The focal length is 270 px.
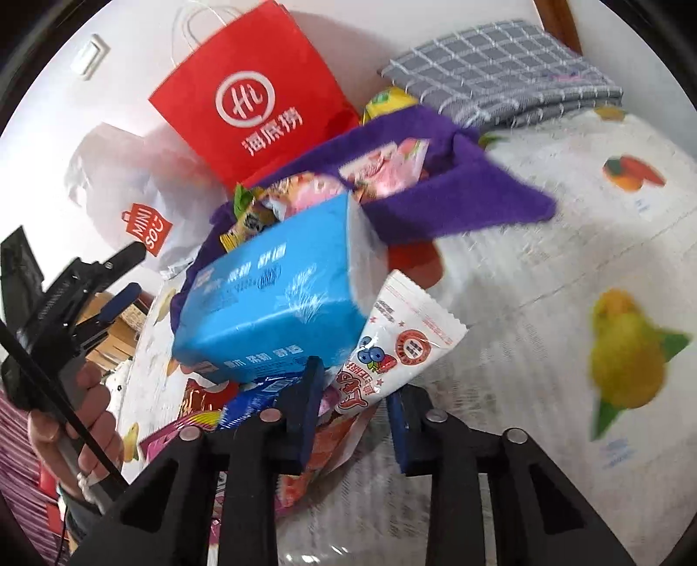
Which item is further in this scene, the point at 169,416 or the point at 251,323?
the point at 169,416

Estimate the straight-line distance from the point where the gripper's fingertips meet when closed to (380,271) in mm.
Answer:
63

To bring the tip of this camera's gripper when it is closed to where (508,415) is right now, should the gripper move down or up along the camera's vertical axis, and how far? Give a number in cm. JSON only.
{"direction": "down", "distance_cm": 1.8}

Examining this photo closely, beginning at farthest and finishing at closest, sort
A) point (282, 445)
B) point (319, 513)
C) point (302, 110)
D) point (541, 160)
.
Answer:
point (302, 110) → point (541, 160) → point (319, 513) → point (282, 445)

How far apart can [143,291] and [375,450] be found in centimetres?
88.4

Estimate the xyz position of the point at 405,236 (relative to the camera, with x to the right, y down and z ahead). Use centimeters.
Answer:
(3.6, -4.3, 18.5)

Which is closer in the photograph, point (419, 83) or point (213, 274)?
point (213, 274)

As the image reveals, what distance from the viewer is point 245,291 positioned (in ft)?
0.474

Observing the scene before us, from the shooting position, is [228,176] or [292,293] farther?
[228,176]

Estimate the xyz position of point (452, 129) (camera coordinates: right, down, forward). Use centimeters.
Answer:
(8.6, -14.6, 19.1)

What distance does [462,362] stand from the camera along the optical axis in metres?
0.125

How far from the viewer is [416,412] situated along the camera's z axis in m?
0.083

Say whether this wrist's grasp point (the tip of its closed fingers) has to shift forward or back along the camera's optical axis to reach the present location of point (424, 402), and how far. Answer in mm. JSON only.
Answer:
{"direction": "back", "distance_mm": 40}

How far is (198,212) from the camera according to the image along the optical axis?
0.372 meters

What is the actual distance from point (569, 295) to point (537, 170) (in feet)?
0.408

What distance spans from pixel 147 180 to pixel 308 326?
39.1cm

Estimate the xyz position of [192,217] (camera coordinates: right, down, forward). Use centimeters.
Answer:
(-26.6, -12.9, 37.0)

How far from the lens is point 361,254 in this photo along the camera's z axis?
0.139 meters

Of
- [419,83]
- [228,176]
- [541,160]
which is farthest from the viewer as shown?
[228,176]

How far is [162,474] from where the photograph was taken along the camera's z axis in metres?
0.047

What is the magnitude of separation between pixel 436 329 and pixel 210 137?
1.310 feet

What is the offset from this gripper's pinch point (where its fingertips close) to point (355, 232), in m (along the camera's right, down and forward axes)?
(-0.001, -0.071, 0.012)

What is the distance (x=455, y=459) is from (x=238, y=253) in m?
0.181

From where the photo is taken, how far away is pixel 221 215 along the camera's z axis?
0.365m

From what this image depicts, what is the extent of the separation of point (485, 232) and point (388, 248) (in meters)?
0.071

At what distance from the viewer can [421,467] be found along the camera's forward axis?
0.065 metres

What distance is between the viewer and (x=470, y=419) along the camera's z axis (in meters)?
0.107
